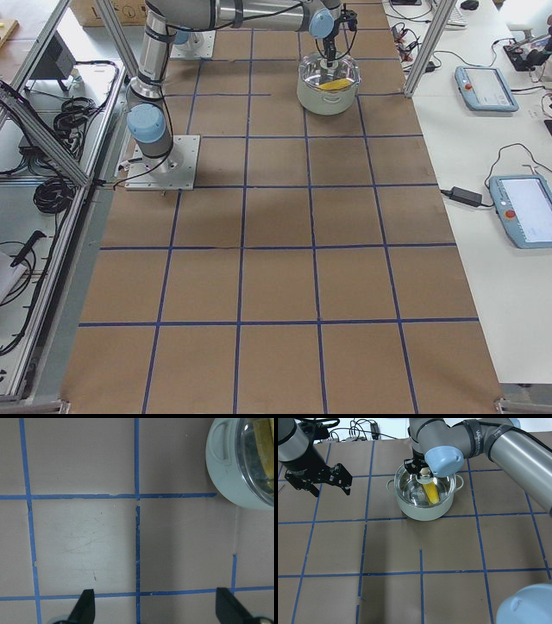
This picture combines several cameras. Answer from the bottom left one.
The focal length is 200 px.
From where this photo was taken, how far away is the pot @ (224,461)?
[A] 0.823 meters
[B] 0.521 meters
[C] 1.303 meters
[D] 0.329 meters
D
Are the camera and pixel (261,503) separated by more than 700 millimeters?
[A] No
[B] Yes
A
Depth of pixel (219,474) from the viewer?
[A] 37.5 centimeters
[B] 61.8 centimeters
A
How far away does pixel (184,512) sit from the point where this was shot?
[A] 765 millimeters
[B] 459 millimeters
B
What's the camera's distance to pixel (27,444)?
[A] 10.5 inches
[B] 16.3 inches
B
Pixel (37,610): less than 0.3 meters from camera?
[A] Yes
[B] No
B
